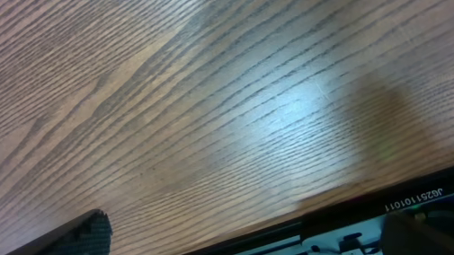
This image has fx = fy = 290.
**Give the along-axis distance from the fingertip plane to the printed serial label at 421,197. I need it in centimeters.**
11.1

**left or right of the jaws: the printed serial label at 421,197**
right

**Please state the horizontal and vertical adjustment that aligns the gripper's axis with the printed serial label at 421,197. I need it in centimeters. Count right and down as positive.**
(13.8, 8.1)

